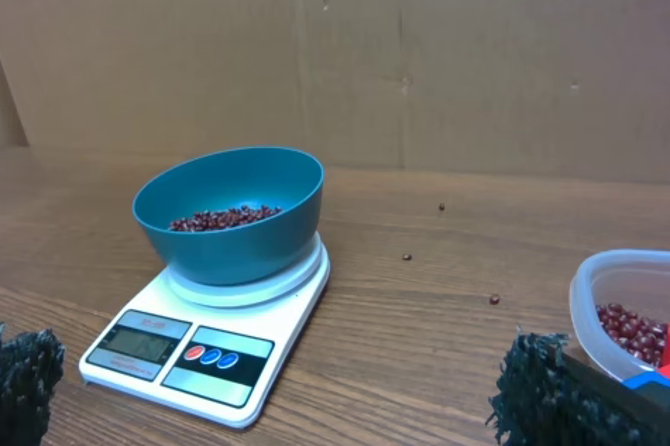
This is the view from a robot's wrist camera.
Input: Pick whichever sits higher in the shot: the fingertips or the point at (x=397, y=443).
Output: The fingertips.
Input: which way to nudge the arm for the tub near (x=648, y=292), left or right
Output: Right.
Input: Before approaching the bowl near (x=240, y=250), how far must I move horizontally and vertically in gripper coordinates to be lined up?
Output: 3.5 cm left / 11.1 cm down.
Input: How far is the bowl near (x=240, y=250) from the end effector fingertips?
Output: 24.8 cm.
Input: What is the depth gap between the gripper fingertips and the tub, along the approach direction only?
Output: 16.4 cm.
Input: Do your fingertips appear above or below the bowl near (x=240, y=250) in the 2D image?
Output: Below.
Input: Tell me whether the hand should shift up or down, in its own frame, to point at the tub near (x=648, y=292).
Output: Down.
